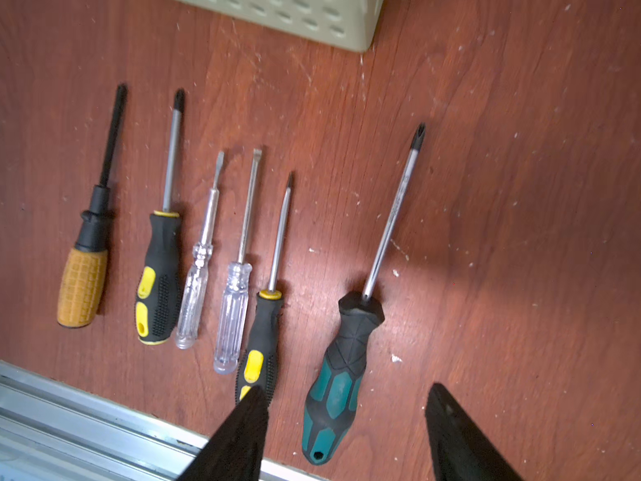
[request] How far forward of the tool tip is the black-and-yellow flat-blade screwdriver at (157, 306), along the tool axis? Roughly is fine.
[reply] It's 3in.
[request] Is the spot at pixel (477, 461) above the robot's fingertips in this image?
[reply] No.
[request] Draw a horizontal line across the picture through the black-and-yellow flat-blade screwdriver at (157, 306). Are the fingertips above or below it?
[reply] In the picture, the fingertips are below the black-and-yellow flat-blade screwdriver at (157, 306).
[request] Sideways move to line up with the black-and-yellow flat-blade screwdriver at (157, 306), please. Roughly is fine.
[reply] It's 5in left.
